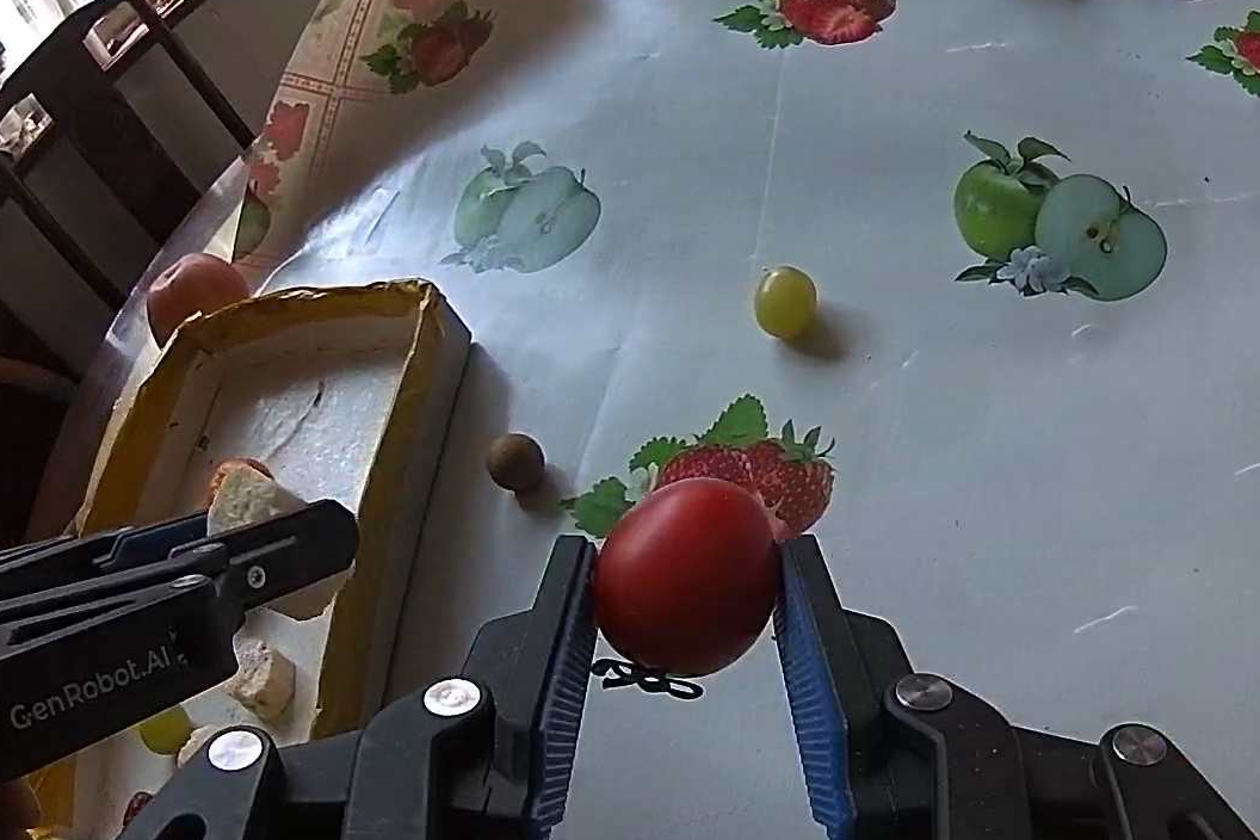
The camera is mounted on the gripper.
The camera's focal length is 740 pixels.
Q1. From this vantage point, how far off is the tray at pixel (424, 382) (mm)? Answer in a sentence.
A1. The camera sees the tray at pixel (424, 382) at a depth of 283 mm.

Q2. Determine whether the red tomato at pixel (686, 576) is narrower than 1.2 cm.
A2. no

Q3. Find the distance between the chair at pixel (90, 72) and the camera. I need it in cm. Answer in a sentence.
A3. The chair at pixel (90, 72) has a depth from the camera of 82.1 cm.

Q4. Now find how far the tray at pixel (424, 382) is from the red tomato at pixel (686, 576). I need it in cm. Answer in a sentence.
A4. The distance of the red tomato at pixel (686, 576) from the tray at pixel (424, 382) is about 21.1 cm.

